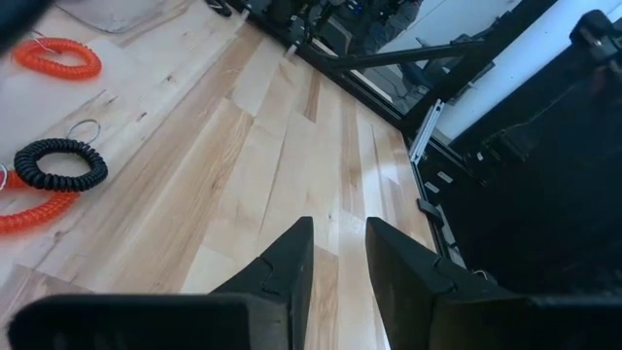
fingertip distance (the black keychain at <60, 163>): 211 mm
